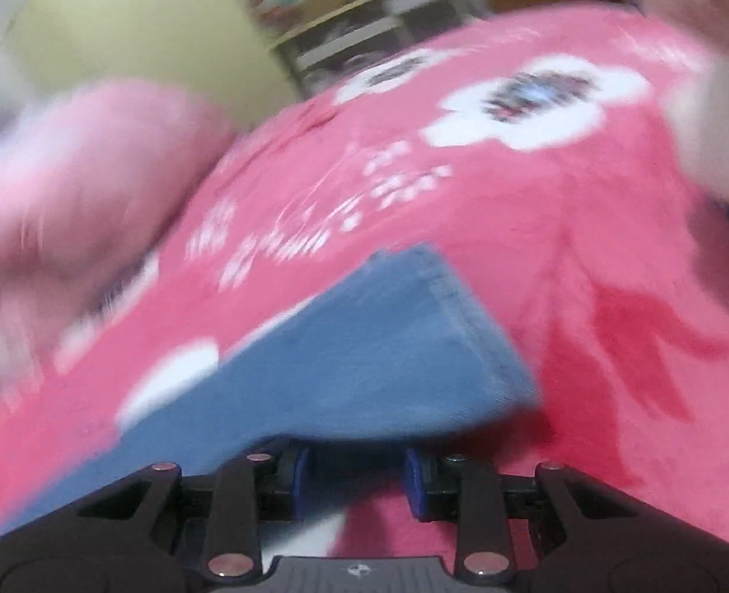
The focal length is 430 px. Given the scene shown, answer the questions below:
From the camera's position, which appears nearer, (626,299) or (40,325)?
(626,299)

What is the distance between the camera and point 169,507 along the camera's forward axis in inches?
2.75

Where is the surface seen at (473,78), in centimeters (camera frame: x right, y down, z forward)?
(12.8, -26.0, 46.2)

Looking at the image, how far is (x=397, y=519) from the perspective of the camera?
0.141m

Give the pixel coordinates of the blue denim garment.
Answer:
[363, 354]

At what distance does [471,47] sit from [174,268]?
0.551m

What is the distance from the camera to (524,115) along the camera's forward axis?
0.326 meters

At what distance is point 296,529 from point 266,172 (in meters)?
0.473

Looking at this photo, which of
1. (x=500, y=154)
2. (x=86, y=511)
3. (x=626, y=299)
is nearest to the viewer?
(x=86, y=511)

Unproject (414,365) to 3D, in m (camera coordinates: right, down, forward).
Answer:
(0.016, 0.023, 0.142)

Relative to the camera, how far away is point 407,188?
314mm

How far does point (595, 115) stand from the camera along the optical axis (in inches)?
11.06

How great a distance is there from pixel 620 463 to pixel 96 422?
364 millimetres

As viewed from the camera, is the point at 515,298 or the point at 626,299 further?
the point at 515,298

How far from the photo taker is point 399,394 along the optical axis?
13.5cm

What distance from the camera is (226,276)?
35.5 centimetres

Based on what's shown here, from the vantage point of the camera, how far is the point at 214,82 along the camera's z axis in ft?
5.286

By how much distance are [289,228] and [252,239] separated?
4.7cm
